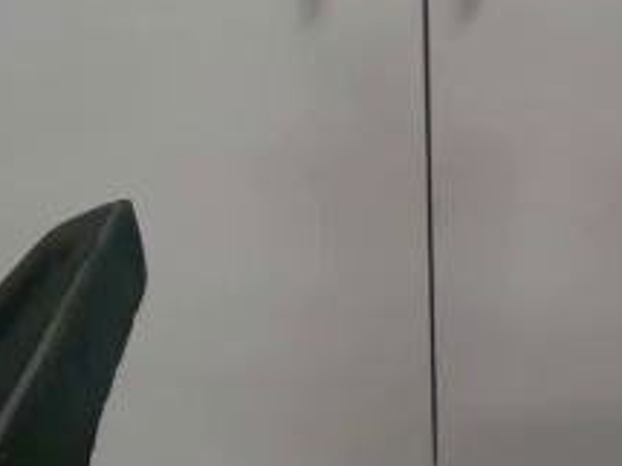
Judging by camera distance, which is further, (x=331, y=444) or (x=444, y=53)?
(x=331, y=444)

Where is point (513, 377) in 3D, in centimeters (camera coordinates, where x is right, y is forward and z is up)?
(15.4, 71.2, -11.0)

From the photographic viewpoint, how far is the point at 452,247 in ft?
2.091

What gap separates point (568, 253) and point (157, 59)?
0.957ft

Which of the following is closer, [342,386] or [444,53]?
[444,53]

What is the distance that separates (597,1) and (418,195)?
0.168m

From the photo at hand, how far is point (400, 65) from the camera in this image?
0.557 m

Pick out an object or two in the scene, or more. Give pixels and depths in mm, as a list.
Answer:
- cabinet doors [446,85]: 561 mm

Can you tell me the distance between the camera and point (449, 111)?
0.573 m

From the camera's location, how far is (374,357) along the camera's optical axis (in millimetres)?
712

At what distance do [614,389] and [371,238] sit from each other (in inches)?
9.21

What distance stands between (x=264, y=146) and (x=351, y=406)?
0.811 feet

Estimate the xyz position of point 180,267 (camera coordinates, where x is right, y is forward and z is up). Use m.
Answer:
(-0.089, 0.672, -0.024)

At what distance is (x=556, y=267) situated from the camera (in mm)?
638

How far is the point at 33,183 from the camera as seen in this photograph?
639 millimetres

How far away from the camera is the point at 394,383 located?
729mm

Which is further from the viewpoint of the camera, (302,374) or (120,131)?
(302,374)

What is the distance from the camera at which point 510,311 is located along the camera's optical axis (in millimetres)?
668
